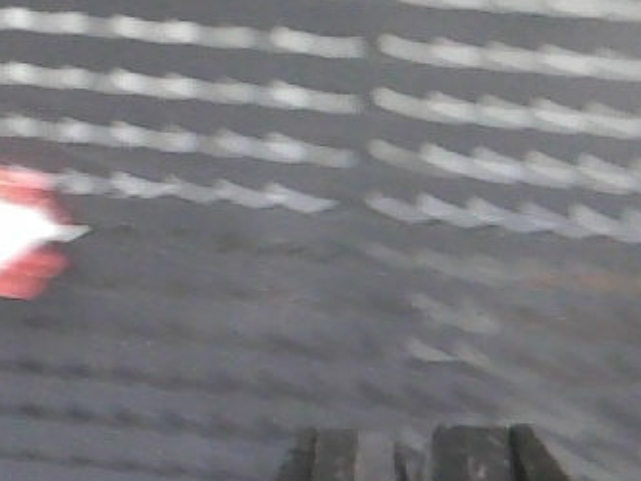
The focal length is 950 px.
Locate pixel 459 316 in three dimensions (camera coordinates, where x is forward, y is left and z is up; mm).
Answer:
(306, -45, -25)

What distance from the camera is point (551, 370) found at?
306 millimetres

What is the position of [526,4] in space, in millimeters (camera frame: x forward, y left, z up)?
(277, -61, 70)

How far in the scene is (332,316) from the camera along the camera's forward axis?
31.1cm

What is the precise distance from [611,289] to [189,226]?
136 millimetres

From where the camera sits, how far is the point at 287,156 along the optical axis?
0.299m

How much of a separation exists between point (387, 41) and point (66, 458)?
0.590 feet

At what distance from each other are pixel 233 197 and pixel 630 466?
15.9cm

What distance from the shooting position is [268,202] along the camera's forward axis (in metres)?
0.304

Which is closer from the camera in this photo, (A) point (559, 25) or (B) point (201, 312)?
(A) point (559, 25)

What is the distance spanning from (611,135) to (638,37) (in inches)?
1.17

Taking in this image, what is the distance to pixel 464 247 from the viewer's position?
29.9 cm

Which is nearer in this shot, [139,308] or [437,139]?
[437,139]

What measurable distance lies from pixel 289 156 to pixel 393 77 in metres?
0.041

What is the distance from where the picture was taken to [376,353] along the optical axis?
313 millimetres

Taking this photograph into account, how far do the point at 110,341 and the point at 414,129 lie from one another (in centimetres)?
12.3

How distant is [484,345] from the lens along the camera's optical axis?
0.307 metres

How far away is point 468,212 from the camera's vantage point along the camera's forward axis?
0.971ft

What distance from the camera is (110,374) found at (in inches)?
12.88

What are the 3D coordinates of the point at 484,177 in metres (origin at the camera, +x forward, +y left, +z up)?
(0.293, -0.051, 0.019)

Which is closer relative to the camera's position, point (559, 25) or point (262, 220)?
point (559, 25)
